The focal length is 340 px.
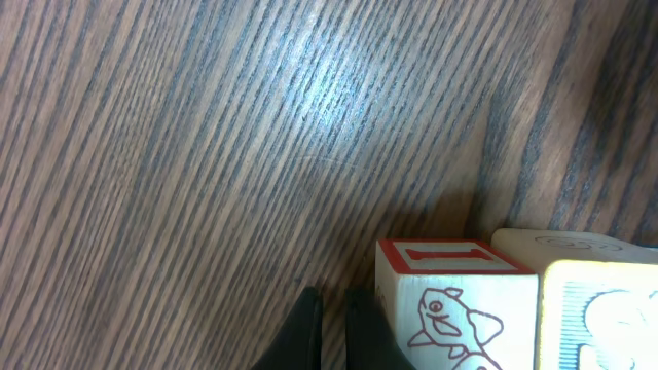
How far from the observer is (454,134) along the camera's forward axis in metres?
0.10

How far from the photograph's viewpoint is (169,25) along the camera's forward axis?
4.05 inches

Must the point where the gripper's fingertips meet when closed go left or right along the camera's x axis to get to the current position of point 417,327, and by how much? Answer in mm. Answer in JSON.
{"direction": "right", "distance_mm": 19}

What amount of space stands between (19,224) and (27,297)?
26mm

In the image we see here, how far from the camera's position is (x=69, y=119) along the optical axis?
109 millimetres

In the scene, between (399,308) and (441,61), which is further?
(441,61)

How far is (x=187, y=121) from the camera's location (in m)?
0.10

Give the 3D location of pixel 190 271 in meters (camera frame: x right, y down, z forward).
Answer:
(-0.045, 0.028, 0.108)

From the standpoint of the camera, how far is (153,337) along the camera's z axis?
0.11m

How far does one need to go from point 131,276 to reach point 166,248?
0.055ft

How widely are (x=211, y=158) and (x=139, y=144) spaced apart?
25mm

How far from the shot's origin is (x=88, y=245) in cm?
11.2

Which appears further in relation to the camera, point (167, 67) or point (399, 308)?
point (167, 67)

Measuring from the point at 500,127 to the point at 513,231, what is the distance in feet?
0.10

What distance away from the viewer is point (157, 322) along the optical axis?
111 mm

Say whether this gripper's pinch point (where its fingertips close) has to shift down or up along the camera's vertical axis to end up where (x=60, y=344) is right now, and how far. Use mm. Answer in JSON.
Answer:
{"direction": "down", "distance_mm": 22}

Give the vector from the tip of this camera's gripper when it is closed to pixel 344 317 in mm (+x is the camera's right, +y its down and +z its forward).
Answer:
(5, 6, 6)

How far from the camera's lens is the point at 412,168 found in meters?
0.10

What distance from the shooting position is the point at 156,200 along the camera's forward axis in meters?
0.11

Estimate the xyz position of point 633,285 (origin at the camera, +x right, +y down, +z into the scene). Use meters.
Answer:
(0.059, 0.019, 0.064)

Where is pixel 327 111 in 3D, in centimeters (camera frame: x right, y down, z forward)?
(-0.1, -2.2, 9.9)

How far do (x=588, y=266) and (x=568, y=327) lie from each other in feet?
0.04

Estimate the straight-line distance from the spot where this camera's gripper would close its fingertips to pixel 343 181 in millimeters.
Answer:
36

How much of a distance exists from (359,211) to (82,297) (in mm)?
100

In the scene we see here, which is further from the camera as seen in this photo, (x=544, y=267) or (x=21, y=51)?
(x=21, y=51)
